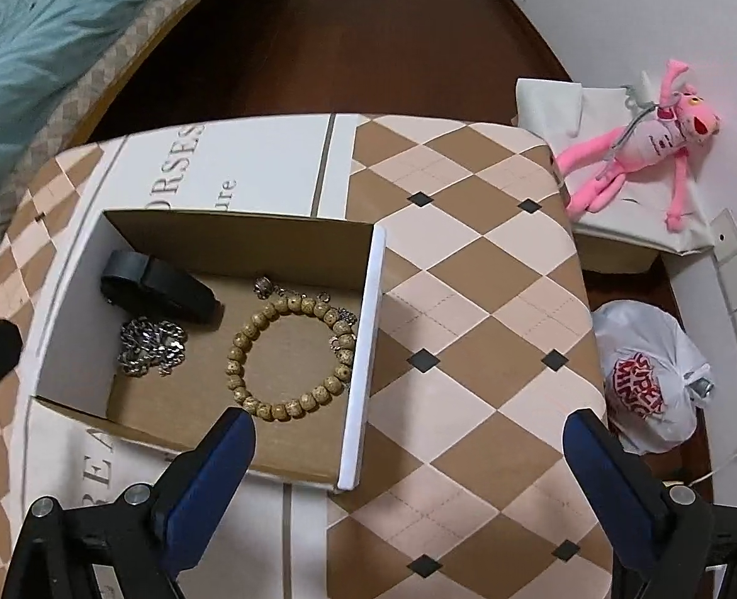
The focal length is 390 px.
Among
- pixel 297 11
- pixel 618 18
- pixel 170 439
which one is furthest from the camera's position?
pixel 297 11

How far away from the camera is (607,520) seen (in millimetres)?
68

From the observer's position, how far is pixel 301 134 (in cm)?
30.9

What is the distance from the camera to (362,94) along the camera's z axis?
101.1cm

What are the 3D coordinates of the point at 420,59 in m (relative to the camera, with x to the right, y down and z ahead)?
(0.154, -0.793, 1.100)

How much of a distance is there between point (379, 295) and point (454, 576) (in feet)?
0.517

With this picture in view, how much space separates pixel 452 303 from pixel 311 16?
1587mm

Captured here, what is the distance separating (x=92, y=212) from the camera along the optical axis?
0.933 feet

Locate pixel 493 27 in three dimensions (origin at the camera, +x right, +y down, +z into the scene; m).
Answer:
(0.480, -1.121, 1.244)

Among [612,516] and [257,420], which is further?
[257,420]

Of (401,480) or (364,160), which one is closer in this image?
(401,480)

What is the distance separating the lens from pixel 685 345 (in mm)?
489

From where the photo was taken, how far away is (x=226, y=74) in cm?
109.7

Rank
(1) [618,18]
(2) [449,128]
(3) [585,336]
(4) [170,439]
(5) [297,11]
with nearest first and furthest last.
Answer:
(4) [170,439]
(3) [585,336]
(2) [449,128]
(1) [618,18]
(5) [297,11]

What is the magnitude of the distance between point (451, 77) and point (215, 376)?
1163 mm

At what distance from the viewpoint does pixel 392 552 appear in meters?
0.178

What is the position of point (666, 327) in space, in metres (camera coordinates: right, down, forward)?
(0.514, 0.049, 0.527)

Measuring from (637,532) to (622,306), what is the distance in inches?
27.18

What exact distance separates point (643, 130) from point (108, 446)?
855mm

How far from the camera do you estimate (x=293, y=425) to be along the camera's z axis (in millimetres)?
207

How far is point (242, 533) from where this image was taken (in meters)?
0.183

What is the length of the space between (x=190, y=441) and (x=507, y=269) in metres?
0.230

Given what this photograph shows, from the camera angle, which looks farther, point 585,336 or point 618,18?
point 618,18
